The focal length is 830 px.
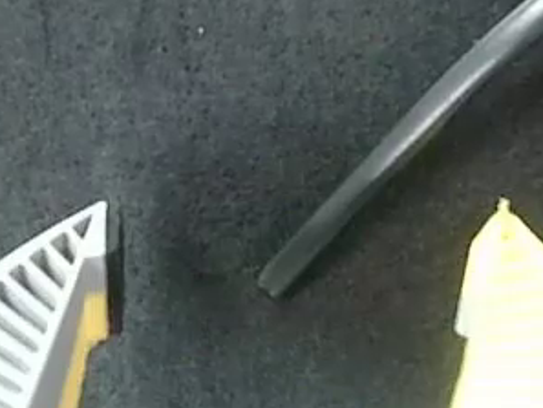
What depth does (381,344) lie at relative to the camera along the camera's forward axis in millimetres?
133

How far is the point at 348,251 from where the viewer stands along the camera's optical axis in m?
0.131

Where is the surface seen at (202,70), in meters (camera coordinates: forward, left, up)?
(0.129, 0.011, 0.021)

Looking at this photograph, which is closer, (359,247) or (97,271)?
(97,271)

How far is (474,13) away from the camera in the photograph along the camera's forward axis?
0.413 ft

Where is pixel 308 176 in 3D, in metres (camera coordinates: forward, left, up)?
(0.130, -0.006, 0.004)

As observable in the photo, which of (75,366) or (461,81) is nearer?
(75,366)

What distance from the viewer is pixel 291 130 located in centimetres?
12.9

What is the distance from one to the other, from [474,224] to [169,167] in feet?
0.153

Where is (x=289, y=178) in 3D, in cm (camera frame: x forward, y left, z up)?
(13.0, -0.3, 0.4)

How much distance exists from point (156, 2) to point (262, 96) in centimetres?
2.2

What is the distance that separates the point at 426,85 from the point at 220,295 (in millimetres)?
45

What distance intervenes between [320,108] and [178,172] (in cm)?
2.4

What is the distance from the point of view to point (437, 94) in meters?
0.127

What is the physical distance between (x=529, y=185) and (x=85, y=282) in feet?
0.218

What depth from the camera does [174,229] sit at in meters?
0.132

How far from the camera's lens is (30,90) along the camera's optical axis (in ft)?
0.428

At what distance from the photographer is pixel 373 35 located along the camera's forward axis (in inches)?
5.00

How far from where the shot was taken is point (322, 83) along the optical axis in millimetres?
128

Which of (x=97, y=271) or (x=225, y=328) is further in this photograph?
(x=225, y=328)
